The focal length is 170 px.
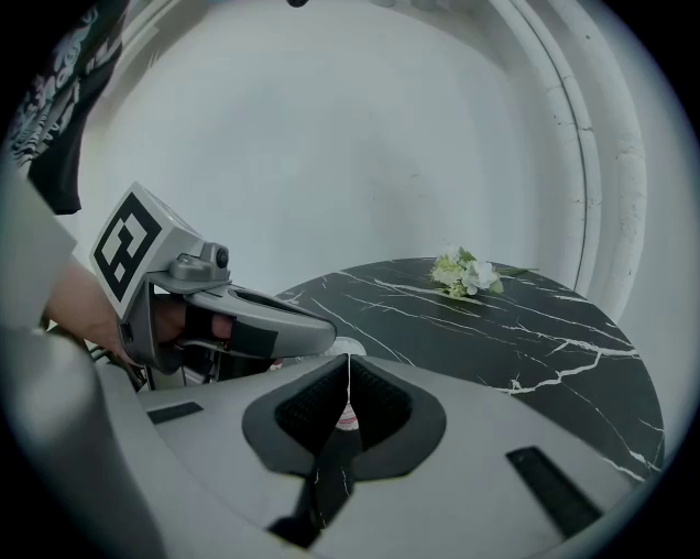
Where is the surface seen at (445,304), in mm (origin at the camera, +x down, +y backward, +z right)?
(45, -276, 173)

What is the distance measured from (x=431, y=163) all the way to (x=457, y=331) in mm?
553

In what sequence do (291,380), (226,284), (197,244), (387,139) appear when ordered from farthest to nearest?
1. (387,139)
2. (226,284)
3. (197,244)
4. (291,380)

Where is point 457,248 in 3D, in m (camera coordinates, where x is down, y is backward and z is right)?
(-0.062, -0.292, 0.212)

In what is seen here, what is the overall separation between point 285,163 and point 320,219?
245 millimetres

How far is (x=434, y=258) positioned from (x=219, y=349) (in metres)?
0.580

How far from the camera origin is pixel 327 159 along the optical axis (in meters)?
0.491

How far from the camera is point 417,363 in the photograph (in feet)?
0.597

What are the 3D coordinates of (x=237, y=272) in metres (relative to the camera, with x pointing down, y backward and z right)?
(-0.031, -0.667, -0.508)

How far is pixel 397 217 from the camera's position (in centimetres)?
54.5

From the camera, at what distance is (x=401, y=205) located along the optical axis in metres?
0.530

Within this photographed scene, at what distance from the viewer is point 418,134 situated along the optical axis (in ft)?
1.421

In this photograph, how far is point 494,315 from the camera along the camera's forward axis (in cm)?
21.1

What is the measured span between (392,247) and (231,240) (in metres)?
0.661

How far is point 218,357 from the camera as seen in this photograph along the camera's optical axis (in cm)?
12.0

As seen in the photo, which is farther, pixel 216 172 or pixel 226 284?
pixel 216 172

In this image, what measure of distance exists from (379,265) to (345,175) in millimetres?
332

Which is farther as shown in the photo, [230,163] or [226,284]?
[230,163]

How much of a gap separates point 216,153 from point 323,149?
1.518ft

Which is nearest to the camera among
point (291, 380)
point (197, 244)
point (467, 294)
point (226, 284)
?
point (291, 380)

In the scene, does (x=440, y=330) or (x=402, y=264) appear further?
(x=402, y=264)

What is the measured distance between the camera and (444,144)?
43.3 centimetres

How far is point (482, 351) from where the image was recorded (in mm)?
164
